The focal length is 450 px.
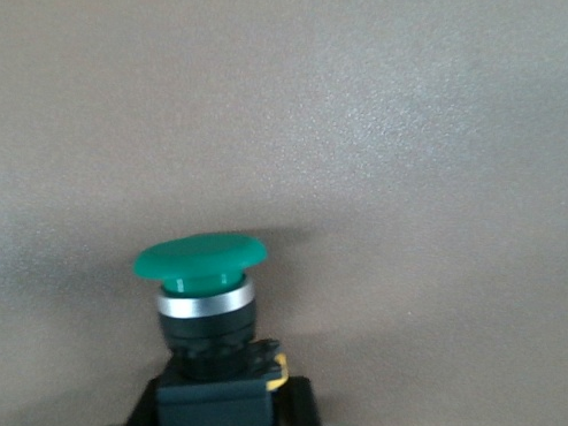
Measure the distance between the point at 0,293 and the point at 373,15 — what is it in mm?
154

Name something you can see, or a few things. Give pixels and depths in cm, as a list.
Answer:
- button [201, 264]: 12.2 cm

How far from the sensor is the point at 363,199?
0.492 ft

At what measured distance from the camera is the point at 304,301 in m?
0.151

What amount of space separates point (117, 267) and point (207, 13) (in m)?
0.088

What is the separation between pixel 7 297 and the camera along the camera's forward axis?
5.69 inches

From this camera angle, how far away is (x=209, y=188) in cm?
14.7

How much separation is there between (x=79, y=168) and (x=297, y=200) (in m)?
0.073

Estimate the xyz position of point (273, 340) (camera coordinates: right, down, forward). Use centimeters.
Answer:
(-0.4, 4.3, 14.9)

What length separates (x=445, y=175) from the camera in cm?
15.1

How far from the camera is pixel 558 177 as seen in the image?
6.04 inches

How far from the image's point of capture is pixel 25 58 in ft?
0.463

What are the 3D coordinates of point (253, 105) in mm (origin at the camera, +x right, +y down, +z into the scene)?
(-10, -35, 146)

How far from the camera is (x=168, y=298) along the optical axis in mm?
122

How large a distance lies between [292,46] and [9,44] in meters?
0.091
